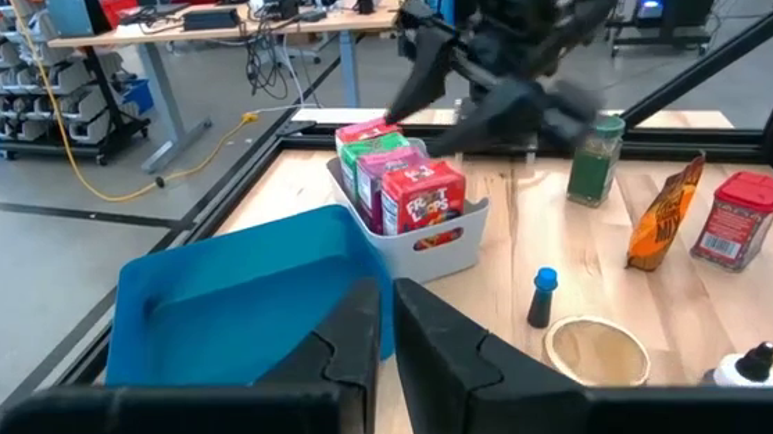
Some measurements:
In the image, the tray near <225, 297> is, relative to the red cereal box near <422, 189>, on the left.
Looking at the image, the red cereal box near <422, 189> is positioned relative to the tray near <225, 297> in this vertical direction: up.
